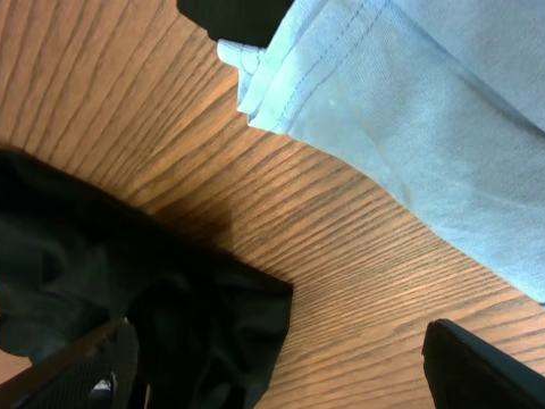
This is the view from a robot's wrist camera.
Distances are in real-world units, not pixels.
Going straight from the spot at pixel [184, 144] to the spot at pixel [368, 274] covers 122mm.
Comparing the spot at pixel [346, 225] with the spot at pixel [278, 282], the nearer to the camera is the spot at pixel [346, 225].
Looking through the camera, the spot at pixel [368, 274] is about 202mm away.
Along the camera's viewing axis, the spot at pixel [65, 60] is 193mm out.
